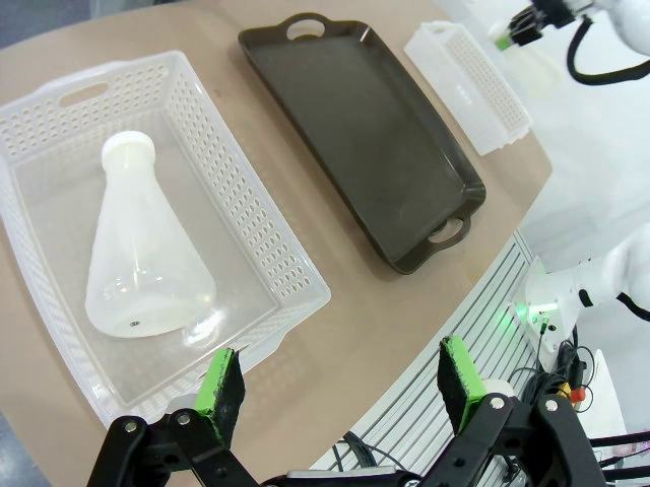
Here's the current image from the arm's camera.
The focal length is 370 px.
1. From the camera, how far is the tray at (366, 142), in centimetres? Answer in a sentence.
The camera sees the tray at (366, 142) at a depth of 50.3 centimetres.
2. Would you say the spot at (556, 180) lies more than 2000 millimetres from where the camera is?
no
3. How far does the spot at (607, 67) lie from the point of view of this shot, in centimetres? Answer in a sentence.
The distance between the lens and the spot at (607, 67) is 94.0 centimetres.
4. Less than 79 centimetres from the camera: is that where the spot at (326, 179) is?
yes
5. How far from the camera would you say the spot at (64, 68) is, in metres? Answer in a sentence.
The spot at (64, 68) lies at roughly 0.313 metres from the camera.
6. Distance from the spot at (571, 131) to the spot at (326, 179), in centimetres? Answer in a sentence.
The real-world distance between the spot at (326, 179) and the spot at (571, 131) is approximately 127.8 centimetres.
